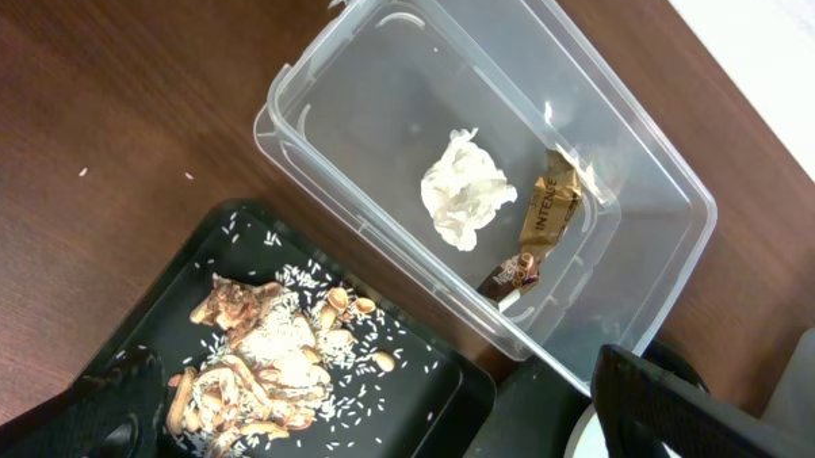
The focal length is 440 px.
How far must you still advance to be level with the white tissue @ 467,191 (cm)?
about 25.0 cm
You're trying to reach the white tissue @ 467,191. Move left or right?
right
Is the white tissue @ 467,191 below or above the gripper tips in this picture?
above
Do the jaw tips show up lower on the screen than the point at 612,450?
no
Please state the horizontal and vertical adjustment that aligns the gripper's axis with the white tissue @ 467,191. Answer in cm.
right by 6.7 cm; down by 6.5 cm
